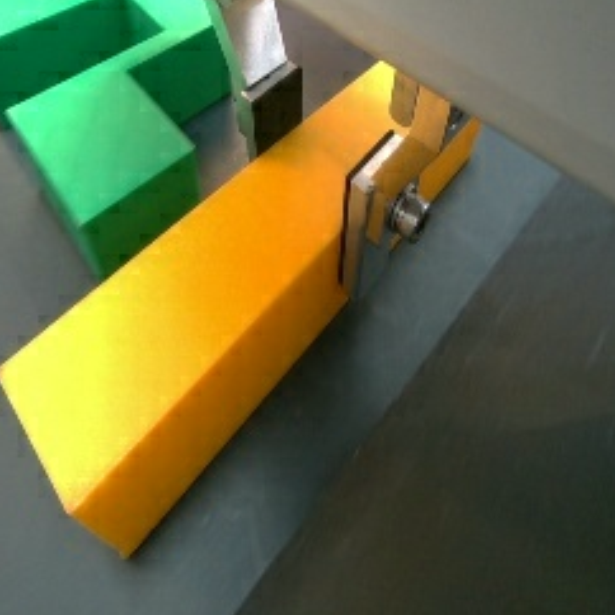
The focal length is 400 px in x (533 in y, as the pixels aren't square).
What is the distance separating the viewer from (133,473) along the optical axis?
0.091m

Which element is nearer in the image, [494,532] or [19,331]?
[494,532]

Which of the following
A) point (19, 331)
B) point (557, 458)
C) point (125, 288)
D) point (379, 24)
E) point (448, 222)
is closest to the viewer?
point (379, 24)

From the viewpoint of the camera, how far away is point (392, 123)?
0.144 meters

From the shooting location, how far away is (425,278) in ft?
0.543

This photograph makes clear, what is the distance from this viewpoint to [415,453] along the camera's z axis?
108mm

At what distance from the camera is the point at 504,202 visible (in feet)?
0.622

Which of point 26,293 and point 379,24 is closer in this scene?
point 379,24

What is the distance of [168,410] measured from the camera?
0.091 meters

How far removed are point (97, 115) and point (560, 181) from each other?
0.198m

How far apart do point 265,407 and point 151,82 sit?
121mm

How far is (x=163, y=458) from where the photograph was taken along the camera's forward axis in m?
0.098

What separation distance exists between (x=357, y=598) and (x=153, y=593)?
0.059m

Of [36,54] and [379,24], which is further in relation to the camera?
[36,54]

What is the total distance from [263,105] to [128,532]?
0.339 feet

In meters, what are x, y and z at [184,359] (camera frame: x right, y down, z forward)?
(-0.030, 0.010, 0.097)

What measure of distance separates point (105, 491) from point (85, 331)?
0.104 feet

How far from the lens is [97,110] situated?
0.150 metres

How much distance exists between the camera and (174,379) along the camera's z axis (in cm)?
9.4

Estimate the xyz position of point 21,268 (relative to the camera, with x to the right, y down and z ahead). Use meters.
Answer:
(-0.113, -0.012, 0.152)

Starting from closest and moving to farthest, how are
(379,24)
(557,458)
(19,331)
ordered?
(379,24) < (557,458) < (19,331)

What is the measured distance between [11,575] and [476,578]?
0.395 ft

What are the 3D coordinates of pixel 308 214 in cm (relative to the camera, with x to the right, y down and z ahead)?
(0.0, -2.1, 12.2)
